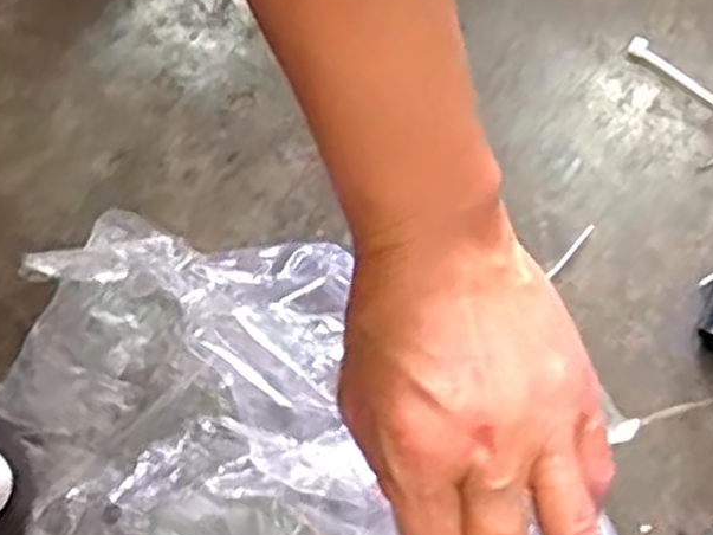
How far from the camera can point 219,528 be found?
43.0 cm

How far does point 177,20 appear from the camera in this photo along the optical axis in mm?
542

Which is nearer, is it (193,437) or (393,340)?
(393,340)

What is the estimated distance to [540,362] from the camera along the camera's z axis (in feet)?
1.08

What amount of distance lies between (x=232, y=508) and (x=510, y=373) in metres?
0.18

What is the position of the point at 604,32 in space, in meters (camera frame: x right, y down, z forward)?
(0.139, -0.131, 0.534)

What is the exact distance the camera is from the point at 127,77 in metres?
0.52

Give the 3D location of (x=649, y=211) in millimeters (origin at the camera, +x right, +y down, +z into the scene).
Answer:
(152, -29, 492)

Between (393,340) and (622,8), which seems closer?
(393,340)

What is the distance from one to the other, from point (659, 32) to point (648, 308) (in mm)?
163

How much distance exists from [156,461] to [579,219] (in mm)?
246

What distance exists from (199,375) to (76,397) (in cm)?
6.3

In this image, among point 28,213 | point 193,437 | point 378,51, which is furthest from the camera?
point 28,213

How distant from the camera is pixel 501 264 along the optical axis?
34.7cm

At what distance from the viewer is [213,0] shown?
0.54m

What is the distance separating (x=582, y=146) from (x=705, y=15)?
0.11 m

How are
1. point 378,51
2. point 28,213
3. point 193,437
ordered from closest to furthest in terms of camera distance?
point 378,51 → point 193,437 → point 28,213

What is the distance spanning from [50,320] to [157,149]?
0.11 metres

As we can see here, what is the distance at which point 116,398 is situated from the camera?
45.8cm

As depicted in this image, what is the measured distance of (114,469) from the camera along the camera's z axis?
1.455 feet

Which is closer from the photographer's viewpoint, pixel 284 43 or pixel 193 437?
pixel 284 43

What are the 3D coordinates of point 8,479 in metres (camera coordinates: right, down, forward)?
(-0.157, 0.096, 0.412)

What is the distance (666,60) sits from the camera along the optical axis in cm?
52.3
